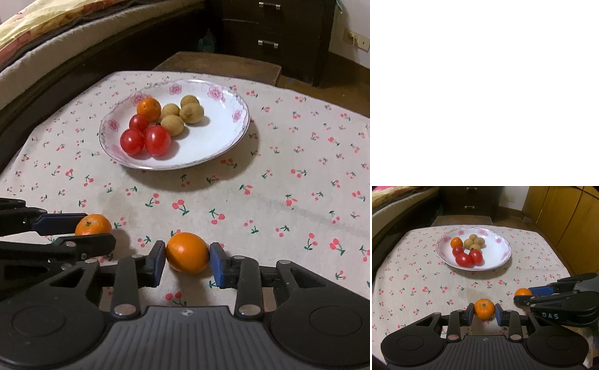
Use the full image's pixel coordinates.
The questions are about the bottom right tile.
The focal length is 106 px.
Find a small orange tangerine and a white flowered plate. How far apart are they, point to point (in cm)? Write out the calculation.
Small orange tangerine: pixel (484, 308), depth ≈ 14.5 cm
White flowered plate: pixel (499, 256), depth ≈ 26.0 cm
Difference in the image plane ≈ 10.7 cm
Depth difference = 26.0 − 14.5 = 11.5 cm
Distance = √(difference in the image plane² + depth difference²) = √(10.7² + 11.5²) = 15.7 cm
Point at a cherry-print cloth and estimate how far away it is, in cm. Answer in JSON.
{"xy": [414, 285], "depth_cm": 18.9}
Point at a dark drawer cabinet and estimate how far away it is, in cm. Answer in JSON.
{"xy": [470, 201], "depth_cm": 78.2}
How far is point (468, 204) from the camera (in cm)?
80.5
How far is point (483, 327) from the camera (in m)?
0.169
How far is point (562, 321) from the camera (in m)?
0.079
